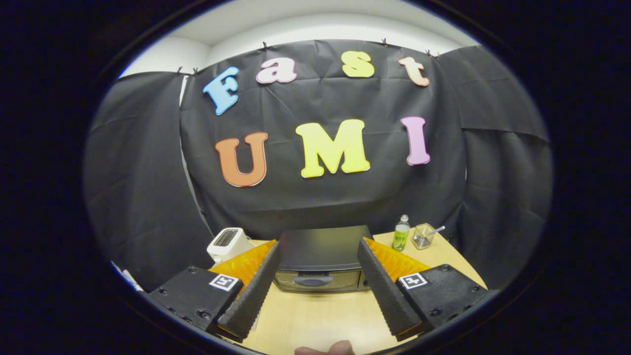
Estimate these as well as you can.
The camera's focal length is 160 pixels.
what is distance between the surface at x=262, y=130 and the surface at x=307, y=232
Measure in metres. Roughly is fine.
They're about 0.63 m apart.
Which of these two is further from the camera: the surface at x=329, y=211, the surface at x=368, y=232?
The surface at x=329, y=211 lies farther out.
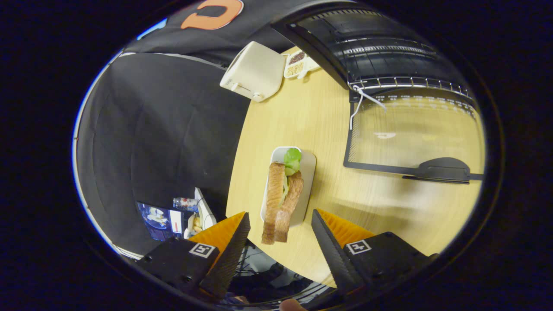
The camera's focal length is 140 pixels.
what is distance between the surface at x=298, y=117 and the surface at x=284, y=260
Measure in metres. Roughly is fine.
They're about 0.39 m apart.
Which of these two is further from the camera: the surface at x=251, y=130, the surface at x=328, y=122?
The surface at x=251, y=130 lies farther out.
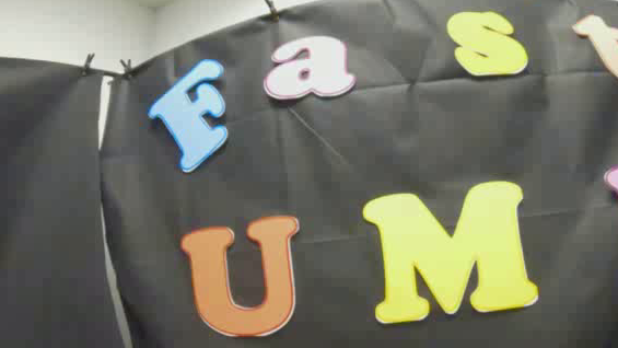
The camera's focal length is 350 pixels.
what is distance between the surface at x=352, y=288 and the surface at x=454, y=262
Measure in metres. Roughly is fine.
They're about 0.23 m apart.
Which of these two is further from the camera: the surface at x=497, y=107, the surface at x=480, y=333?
The surface at x=497, y=107 lies farther out.
